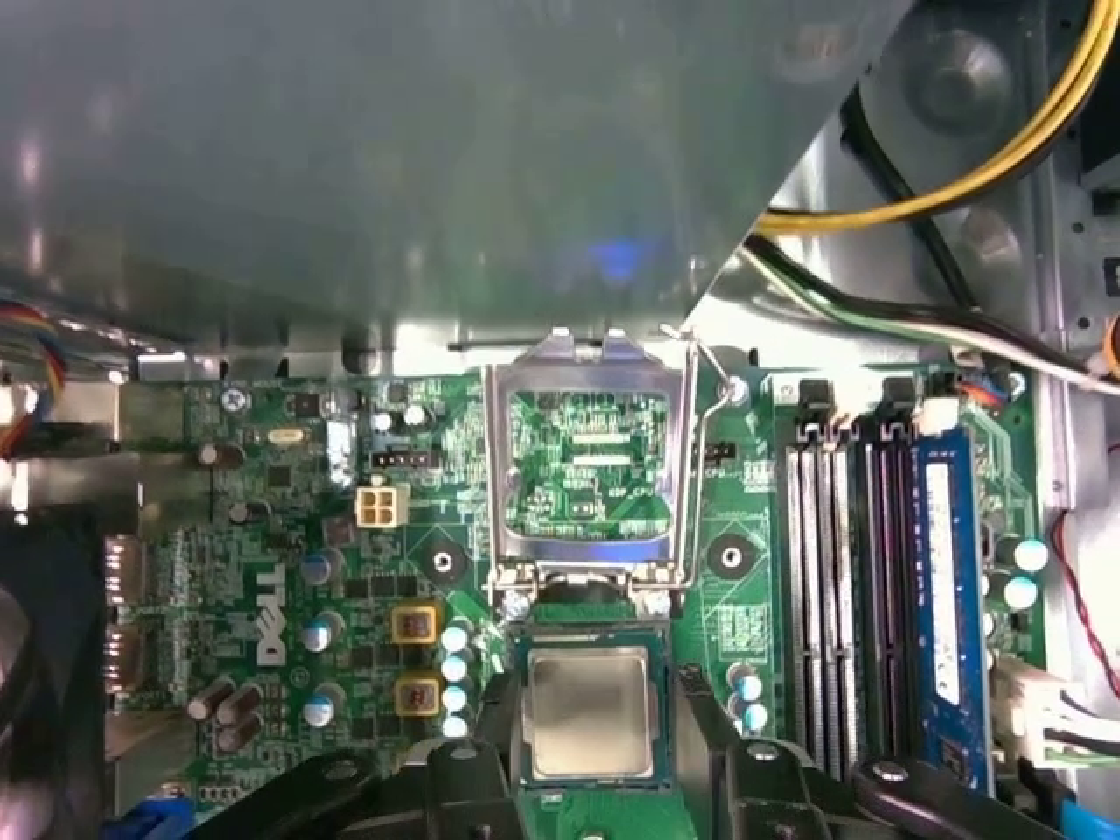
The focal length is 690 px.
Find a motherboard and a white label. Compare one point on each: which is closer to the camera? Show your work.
Motherboard: at (585, 525), depth ≈ 18.2 cm
White label: at (942, 559), depth ≈ 15.8 cm
Compare the depths: 15.8 < 18.2
Answer: white label
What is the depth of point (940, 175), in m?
0.19
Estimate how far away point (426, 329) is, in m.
0.17
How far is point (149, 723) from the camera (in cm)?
17.0
